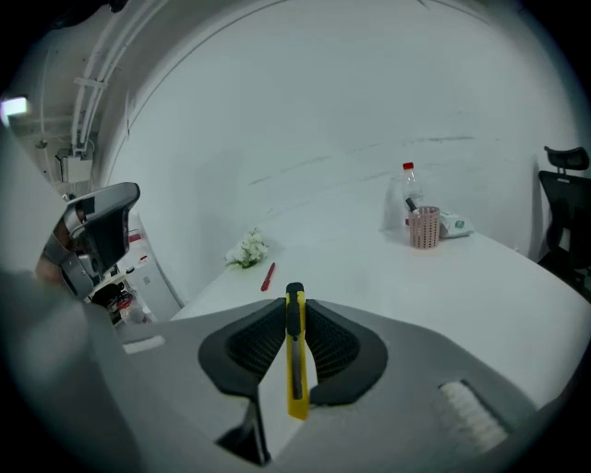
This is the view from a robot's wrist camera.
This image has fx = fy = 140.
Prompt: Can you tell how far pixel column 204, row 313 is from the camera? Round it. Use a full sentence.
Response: Relative to the camera, pixel column 204, row 313 sits at a depth of 0.30 m.

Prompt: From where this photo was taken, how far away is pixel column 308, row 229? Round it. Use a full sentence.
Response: From where the picture was taken, pixel column 308, row 229 is about 0.54 m away.

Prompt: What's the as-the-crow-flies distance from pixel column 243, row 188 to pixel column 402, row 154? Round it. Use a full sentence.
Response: The distance separating pixel column 243, row 188 and pixel column 402, row 154 is roughly 0.62 m.

